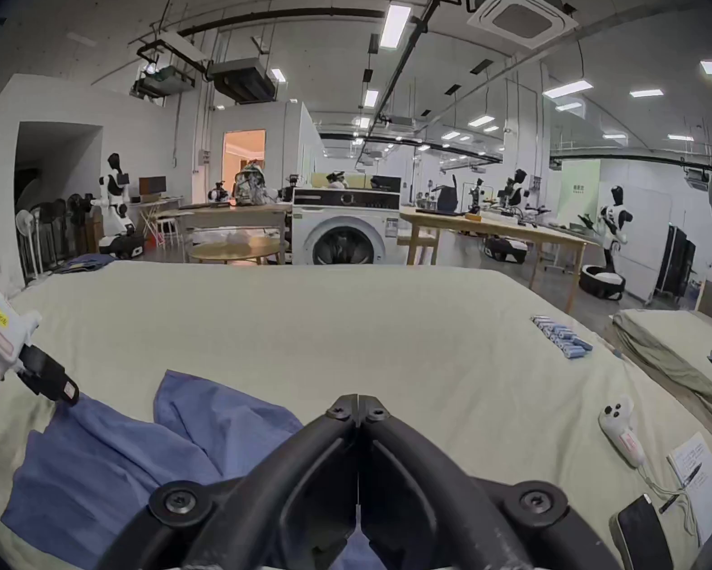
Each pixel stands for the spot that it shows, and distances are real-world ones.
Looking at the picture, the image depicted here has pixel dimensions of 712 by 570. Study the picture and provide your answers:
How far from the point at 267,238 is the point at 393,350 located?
1.845 meters

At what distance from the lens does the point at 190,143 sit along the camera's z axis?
4575 mm

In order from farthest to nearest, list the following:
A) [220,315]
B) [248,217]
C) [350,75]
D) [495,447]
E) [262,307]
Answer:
[350,75]
[248,217]
[262,307]
[220,315]
[495,447]

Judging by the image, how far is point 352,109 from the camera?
7.498 m

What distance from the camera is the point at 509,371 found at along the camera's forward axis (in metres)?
0.394

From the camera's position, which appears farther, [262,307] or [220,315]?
[262,307]

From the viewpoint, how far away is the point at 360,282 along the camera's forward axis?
2.616ft

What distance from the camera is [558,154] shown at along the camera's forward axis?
6813mm

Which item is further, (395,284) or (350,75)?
(350,75)

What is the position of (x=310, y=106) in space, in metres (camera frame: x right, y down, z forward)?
(-1.574, -6.166, 7.434)

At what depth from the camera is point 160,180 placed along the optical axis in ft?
13.758

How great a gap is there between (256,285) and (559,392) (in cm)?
77.7

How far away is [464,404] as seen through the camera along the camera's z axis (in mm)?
330

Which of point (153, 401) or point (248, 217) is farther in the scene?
point (248, 217)

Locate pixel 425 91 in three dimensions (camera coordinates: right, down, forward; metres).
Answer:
(2.434, -6.836, 7.211)

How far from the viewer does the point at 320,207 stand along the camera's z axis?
1.334m

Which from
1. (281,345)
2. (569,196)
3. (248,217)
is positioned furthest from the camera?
(569,196)

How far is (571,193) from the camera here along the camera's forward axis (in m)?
3.564

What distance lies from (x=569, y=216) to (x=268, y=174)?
262.03 inches

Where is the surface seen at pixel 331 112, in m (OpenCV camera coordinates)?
(-0.851, -5.944, 7.564)

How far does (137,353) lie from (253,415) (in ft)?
0.957

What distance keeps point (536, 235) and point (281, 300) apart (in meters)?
1.714

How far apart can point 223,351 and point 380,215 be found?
1.140m
